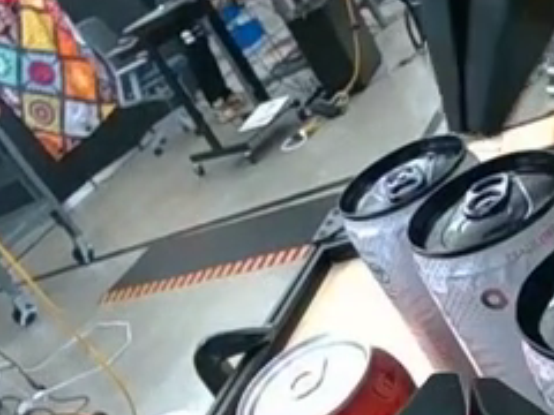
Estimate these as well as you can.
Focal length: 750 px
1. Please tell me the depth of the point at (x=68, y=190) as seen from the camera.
about 5.7 m
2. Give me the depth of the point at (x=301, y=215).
about 3.3 m
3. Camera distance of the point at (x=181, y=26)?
about 4.4 m
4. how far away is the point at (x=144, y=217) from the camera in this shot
about 4.6 m
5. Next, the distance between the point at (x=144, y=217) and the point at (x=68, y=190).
about 1.3 m
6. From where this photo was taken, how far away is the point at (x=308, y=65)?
about 4.9 m
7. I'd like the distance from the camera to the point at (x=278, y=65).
about 5.1 m
